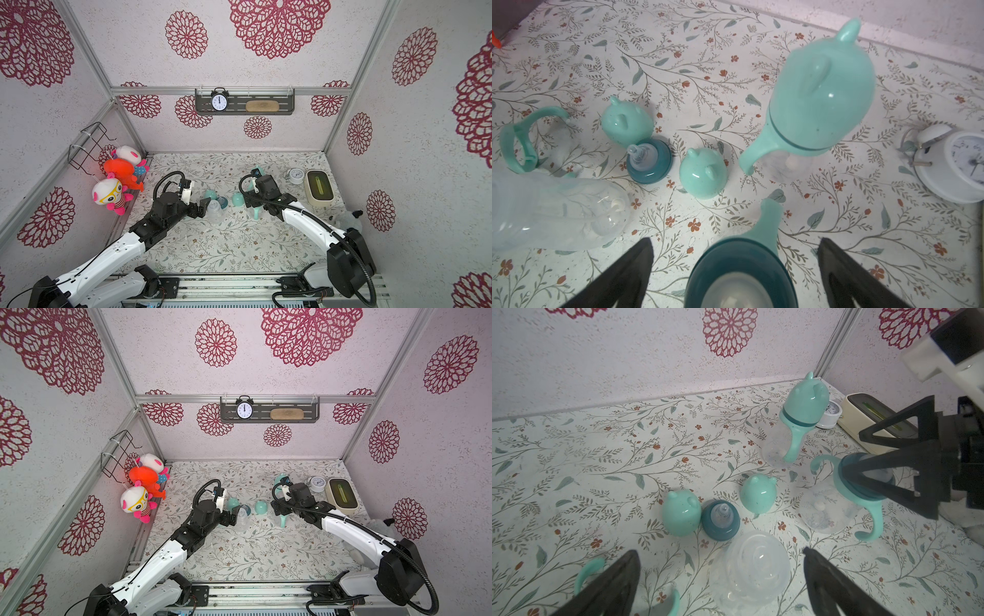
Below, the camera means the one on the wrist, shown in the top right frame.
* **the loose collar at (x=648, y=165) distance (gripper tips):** 201 millimeters
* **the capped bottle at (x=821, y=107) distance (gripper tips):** 91 millimeters
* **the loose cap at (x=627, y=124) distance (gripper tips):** 240 millimeters
